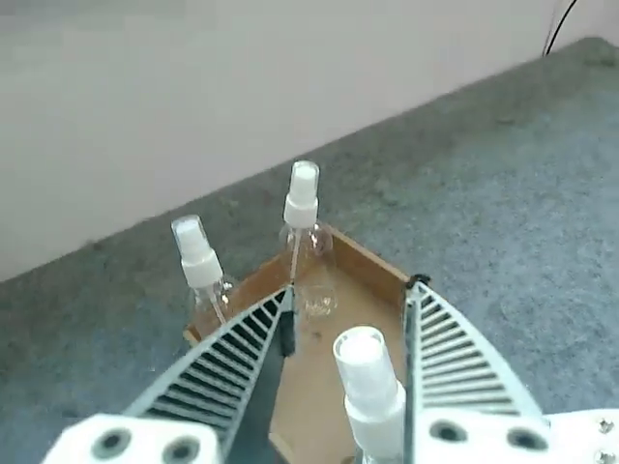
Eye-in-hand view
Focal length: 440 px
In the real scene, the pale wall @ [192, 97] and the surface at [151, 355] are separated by 250 mm, point to point.
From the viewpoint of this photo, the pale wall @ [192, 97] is 440 mm away.
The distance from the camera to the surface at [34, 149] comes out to 403 mm.
